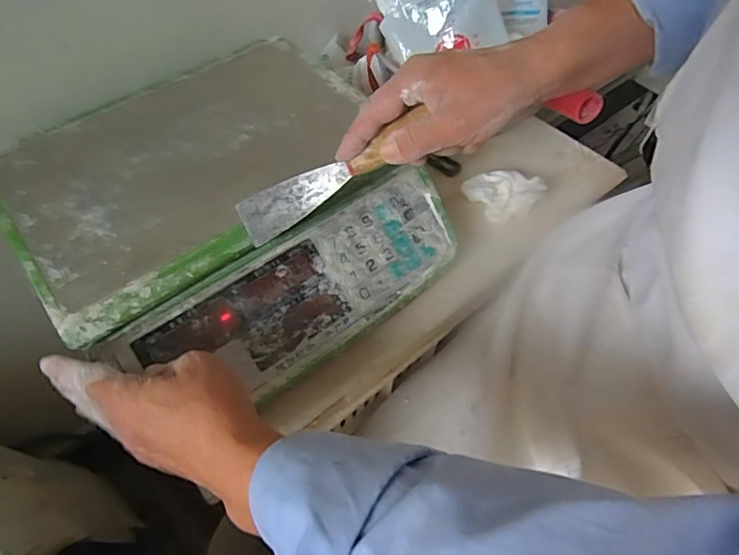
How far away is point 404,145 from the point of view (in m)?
0.333

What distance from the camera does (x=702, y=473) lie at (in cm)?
32.8

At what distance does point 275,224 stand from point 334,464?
0.646ft

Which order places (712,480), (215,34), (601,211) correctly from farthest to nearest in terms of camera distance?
(215,34) > (601,211) > (712,480)

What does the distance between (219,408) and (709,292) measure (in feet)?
0.793

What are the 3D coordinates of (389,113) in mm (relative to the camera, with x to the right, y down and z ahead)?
(12, -109, 332)

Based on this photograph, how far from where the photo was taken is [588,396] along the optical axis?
373 mm

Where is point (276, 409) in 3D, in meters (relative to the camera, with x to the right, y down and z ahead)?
(-0.075, 0.104, 0.406)

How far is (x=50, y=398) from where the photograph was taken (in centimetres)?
71.5

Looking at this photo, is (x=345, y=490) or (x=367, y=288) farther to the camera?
(x=367, y=288)

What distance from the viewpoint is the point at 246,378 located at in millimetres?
387

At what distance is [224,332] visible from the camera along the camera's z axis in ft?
1.266

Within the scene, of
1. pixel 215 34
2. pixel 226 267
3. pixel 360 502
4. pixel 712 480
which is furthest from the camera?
pixel 215 34

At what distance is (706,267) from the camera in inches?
8.93

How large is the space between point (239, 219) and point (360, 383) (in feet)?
0.562

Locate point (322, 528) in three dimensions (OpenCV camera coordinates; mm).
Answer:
(-20, 103, 215)

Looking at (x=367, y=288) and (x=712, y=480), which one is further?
(x=367, y=288)

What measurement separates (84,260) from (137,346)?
0.076 m

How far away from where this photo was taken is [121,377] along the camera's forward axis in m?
0.301

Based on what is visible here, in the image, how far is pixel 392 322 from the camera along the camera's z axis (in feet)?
1.534

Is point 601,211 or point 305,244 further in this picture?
point 601,211

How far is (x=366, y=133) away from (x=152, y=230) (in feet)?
0.596

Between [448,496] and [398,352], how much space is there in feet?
0.811
